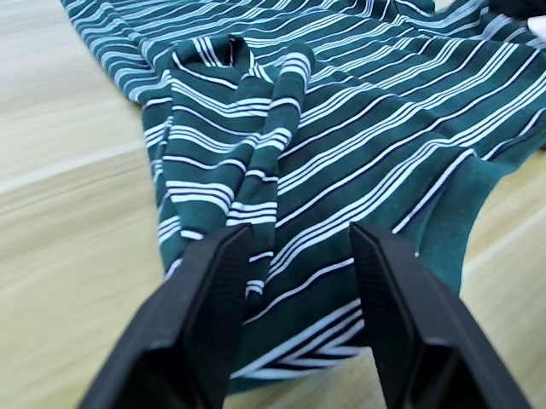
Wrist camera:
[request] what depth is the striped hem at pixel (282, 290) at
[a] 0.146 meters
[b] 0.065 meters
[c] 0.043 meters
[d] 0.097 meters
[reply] [d]
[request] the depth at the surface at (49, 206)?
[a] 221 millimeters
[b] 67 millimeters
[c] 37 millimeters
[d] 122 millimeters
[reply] [d]
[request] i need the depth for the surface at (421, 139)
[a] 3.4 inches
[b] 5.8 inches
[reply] [b]
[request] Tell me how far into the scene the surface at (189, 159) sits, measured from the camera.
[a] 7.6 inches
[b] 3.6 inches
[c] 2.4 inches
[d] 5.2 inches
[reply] [d]
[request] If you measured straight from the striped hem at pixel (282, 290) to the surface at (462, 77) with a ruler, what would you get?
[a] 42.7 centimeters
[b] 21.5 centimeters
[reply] [b]
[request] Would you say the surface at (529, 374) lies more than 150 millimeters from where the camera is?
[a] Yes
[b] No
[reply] [b]
